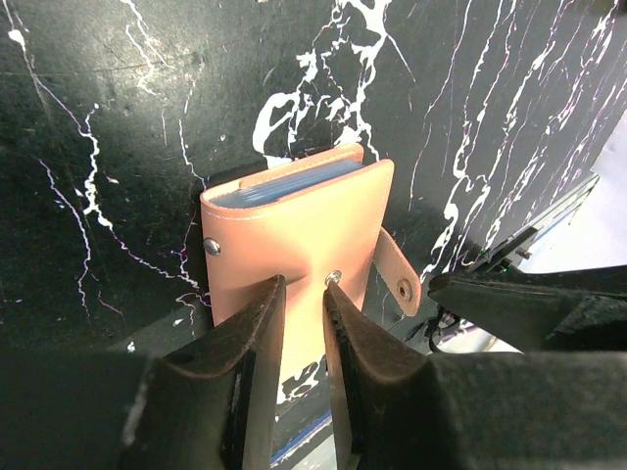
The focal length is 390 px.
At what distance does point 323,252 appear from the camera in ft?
0.494

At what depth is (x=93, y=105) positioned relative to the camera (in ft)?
0.286

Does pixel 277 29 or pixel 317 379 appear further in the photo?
pixel 317 379

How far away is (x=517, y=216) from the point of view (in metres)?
0.398

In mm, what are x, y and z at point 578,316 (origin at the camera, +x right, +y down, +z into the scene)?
(102, 30, 143)

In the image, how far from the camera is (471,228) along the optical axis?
0.317 meters

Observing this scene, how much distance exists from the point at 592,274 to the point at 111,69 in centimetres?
18.1

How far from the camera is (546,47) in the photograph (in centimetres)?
22.6

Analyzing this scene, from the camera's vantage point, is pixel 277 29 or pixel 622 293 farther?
pixel 622 293

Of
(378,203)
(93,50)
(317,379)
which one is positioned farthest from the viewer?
(317,379)

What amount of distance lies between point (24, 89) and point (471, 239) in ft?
1.072

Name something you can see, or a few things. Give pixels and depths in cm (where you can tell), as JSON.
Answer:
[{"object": "card holder", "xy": [295, 230], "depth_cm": 13.2}, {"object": "stud", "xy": [333, 277]}, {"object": "credit cards", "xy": [279, 187], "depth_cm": 12.8}]

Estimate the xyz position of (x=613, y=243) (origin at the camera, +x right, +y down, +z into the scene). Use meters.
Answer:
(0.476, 0.009, 0.588)

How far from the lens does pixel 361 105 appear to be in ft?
0.482

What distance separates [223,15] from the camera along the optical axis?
96 mm

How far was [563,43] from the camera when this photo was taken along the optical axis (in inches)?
9.45

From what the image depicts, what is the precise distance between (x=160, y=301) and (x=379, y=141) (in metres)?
0.110

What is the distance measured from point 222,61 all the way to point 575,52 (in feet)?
0.902
